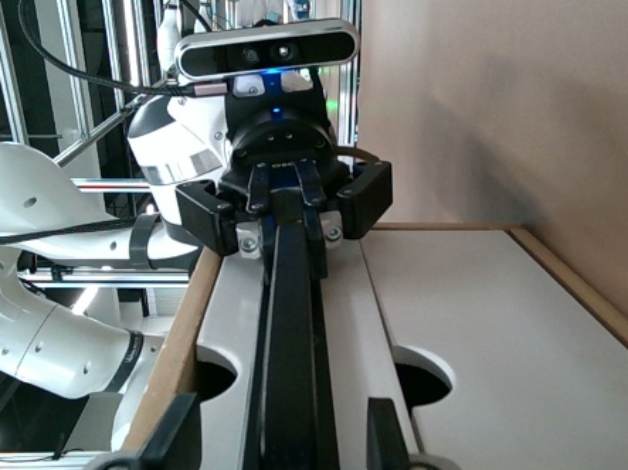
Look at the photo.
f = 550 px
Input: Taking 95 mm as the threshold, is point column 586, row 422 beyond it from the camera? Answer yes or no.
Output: Yes.
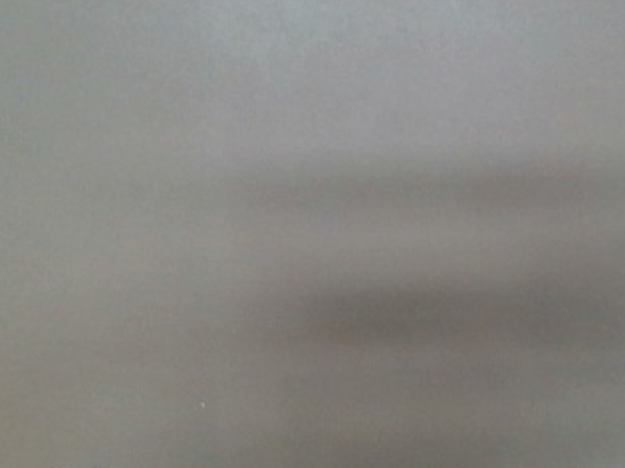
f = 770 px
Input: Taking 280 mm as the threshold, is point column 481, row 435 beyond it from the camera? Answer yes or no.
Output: Yes.
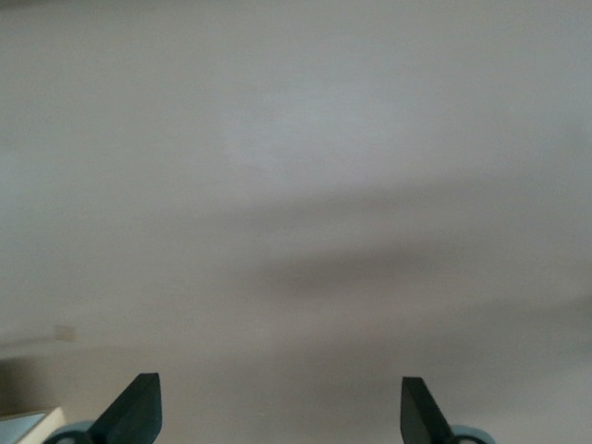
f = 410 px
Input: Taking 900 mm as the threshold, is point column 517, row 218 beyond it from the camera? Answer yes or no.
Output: No.
